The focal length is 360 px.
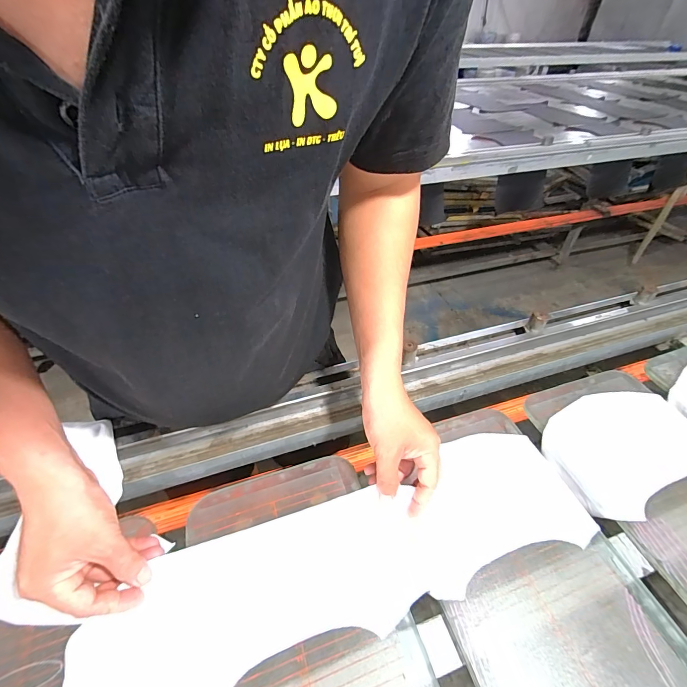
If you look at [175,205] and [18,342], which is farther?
[18,342]

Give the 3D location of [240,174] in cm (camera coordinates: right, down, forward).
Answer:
(-5.7, -9.4, 19.8)

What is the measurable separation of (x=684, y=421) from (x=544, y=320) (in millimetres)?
228

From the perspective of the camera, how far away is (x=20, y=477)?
293 mm

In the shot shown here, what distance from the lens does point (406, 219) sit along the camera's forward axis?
373 millimetres

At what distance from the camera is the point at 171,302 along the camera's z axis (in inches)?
9.27

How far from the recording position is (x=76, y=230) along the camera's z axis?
185 mm

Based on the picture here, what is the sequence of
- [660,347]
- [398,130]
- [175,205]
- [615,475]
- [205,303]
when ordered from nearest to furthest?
[175,205]
[205,303]
[398,130]
[615,475]
[660,347]

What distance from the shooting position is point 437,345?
56.3 centimetres

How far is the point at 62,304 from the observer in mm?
218

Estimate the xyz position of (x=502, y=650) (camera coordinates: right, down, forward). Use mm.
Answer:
(141, 272, 316)

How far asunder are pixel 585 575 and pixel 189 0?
1.713 feet

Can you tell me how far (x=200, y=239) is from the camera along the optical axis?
0.215 meters

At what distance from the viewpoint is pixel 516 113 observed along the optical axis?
201.8 centimetres

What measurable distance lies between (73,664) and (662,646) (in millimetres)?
516

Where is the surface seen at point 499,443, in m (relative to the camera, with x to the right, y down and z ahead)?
(0.204, 0.131, 0.466)

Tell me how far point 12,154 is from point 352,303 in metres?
0.297

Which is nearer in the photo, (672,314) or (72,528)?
(72,528)

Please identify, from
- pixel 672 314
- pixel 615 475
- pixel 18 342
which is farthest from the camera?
pixel 672 314

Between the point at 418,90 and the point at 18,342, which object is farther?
the point at 18,342

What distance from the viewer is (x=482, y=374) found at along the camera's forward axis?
55.0cm

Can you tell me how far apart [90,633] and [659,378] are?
77.1cm

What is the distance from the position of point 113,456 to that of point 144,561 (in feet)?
0.471
